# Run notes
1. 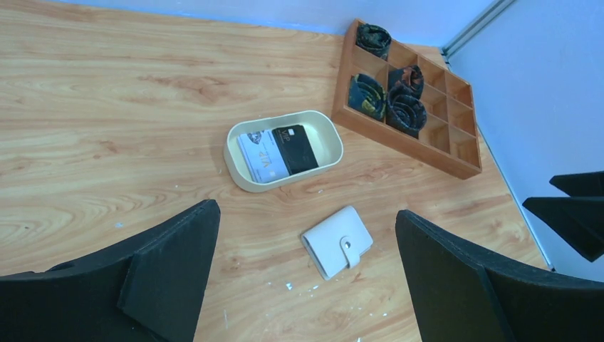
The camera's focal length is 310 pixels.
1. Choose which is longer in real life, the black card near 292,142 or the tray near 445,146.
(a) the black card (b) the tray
(b) the tray
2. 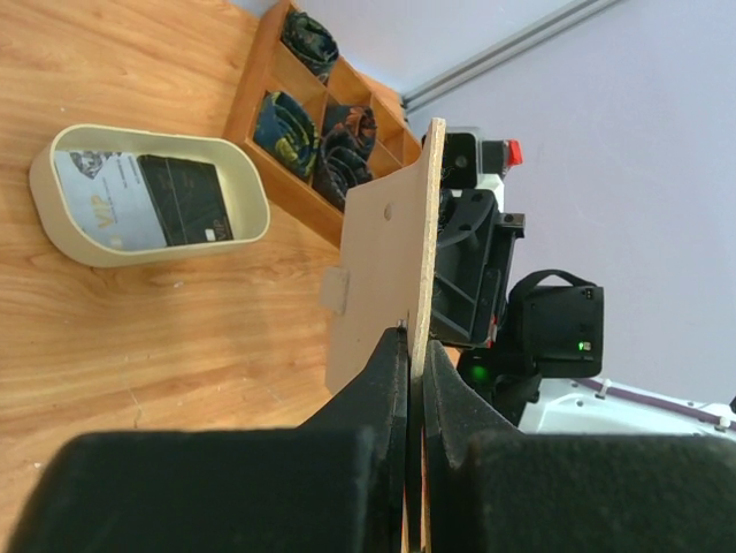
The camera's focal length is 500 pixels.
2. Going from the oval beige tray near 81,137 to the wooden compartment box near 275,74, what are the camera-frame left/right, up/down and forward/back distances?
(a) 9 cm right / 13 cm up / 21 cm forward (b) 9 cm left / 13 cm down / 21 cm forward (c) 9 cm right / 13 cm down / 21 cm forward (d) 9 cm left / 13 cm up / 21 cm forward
(a) 9 cm right / 13 cm up / 21 cm forward
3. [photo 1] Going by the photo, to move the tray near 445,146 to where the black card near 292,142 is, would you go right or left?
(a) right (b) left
(b) left
